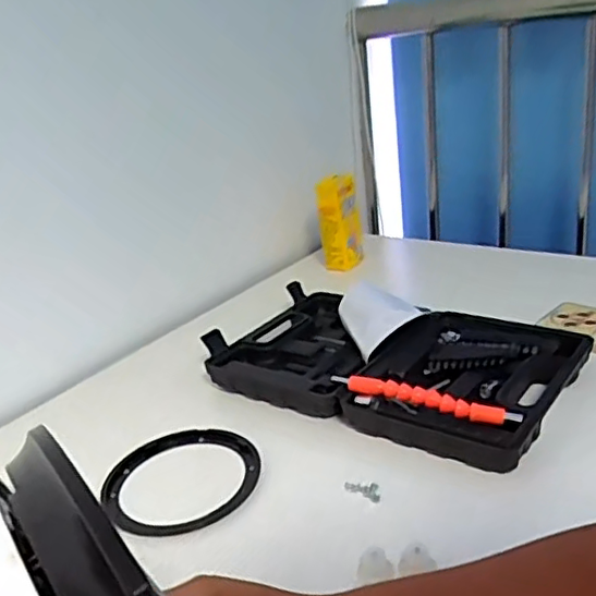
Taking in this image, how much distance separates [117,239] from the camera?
1.132 metres

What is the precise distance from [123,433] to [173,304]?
20.73 inches

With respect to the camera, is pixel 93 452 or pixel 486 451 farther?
pixel 93 452

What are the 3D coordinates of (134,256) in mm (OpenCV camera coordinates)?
(-279, -70, 1148)

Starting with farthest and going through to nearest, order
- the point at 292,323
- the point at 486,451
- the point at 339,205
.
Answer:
the point at 339,205 > the point at 292,323 > the point at 486,451

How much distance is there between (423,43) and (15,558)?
42.20 inches

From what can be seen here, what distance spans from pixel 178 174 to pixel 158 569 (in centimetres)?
69.1

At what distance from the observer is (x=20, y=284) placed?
1118 millimetres

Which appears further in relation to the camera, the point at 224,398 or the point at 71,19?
the point at 71,19

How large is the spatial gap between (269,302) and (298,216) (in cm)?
26.0

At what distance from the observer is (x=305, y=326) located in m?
0.800

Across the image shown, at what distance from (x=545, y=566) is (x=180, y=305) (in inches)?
36.83

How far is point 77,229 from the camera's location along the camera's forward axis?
3.678 ft

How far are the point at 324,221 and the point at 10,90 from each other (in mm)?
542

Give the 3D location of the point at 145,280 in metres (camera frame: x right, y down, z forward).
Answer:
(-0.267, -0.030, 1.177)

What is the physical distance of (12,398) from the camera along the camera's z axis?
1.137 meters

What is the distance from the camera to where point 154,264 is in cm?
116.6

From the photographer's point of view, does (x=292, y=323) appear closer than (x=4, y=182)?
Yes

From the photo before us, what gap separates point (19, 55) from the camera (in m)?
1.063

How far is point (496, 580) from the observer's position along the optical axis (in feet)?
1.147

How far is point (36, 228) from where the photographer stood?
1121 millimetres

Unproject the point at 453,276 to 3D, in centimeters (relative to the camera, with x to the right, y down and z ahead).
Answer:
(25.2, -3.5, 107.8)

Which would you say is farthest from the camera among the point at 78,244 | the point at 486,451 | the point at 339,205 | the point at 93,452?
the point at 78,244
